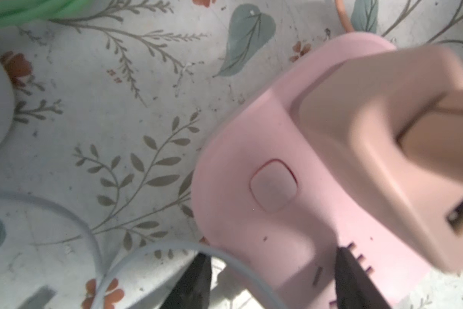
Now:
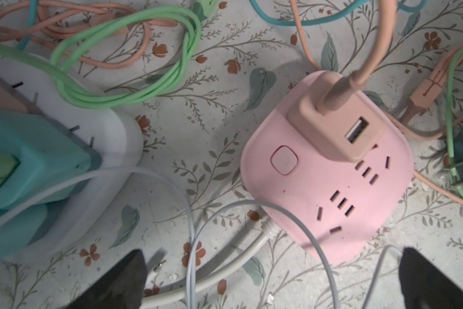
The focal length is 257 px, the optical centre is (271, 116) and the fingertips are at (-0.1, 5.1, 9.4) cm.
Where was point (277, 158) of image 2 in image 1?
[261, 181]
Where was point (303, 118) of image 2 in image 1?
[352, 152]
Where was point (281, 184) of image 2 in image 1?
[261, 227]
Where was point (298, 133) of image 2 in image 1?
[305, 142]
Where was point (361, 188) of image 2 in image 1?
[390, 242]
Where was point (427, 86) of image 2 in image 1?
out of view
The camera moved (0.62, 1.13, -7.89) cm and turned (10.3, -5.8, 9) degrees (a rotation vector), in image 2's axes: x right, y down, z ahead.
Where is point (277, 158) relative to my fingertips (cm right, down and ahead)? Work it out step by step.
In image 1: (261, 181)
Lens distortion: small
Without the rotation = (261, 181) rotated by (-10.3, 5.8, -9) degrees = (302, 232)
Parallax in y = 232 - 158 = 74 px
Pixels from centre = 232 - 116 = 116 px
Depth = (focal length × move down - pixels from centre × move ahead) / parallax = (257 × 1.13 - 116 × (-7.89)) / 74 = (290.41 - (-915.24)) / 74 = 1205.65 / 74 = 16.3 cm
Right of the camera = (x - centre x) × depth / focal length = (277 - 271) × 16.3 / 257 = 0.4 cm
Down from the camera = (y - centre y) × depth / focal length = (158 - 116) × 16.3 / 257 = 2.7 cm
Offset = (right, down, depth) - fingertips = (0.4, 2.7, 16.3) - (-0.1, 5.1, 9.4) = (0.5, -2.4, 6.9) cm
Between the fingers? no
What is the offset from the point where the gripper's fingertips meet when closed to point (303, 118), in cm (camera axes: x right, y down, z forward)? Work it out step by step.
In image 1: (352, 152)
Lens distortion: small
Without the rotation = (352, 152) rotated by (-10.3, 5.8, -9) degrees = (394, 187)
Parallax in x = 394 - 303 = 91 px
Pixels from centre = 394 - 271 = 123 px
Depth = (focal length × move right - pixels from centre × move ahead) / parallax = (257 × 0.62 - 123 × (-7.89)) / 91 = (159.34 - (-970.47)) / 91 = 1129.81 / 91 = 12.4 cm
Right of the camera = (x - centre x) × depth / focal length = (303 - 271) × 12.4 / 257 = 1.5 cm
Down from the camera = (y - centre y) × depth / focal length = (118 - 116) × 12.4 / 257 = 0.1 cm
Offset = (right, down, depth) - fingertips = (1.5, 0.1, 12.4) - (-0.1, 5.1, 9.4) = (1.6, -5.0, 3.0) cm
Between the fingers? no
